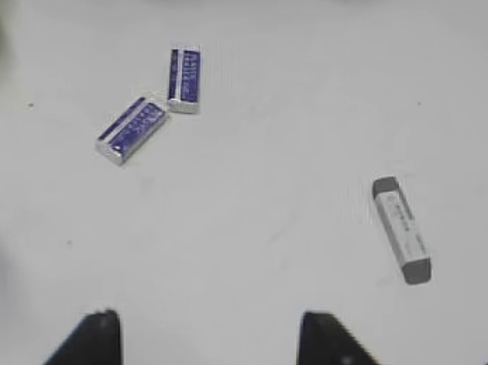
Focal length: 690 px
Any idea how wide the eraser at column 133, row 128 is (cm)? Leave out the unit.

2.3

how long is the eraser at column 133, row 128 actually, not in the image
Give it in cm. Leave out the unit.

4.8

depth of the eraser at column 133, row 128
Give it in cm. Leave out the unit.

42.2

